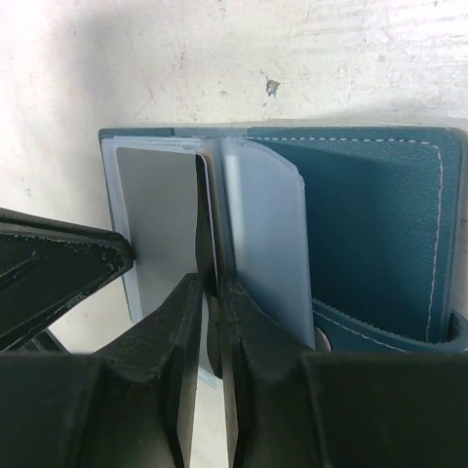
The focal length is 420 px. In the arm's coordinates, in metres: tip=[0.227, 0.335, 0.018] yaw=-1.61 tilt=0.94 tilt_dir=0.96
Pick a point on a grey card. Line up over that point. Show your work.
Grey card: pixel (160, 211)
Spot straight below the gripper: (210, 284)
Offset right in the picture ≈ -0.031 m
Offset up in the picture ≈ 0.019 m
Picture right, in the arm's axes = (cos(yaw), sin(yaw)) = (cos(-1.61), sin(-1.61)) = (-0.039, -0.999)
Picture up, in the arm's axes = (-sin(yaw), cos(yaw)) = (0.999, -0.039)
Move = offset right · picture right + offset up · picture up = -0.031 · (-0.039, -0.999) + 0.019 · (0.999, -0.039) = (0.020, 0.030) m
New position = tip + move = (0.227, 0.335) + (0.020, 0.030) = (0.247, 0.365) m
Distance to move = √(0.020² + 0.030²) = 0.036 m
Lined up to begin with (within 0.02 m)? 0.036 ≥ 0.02, so no
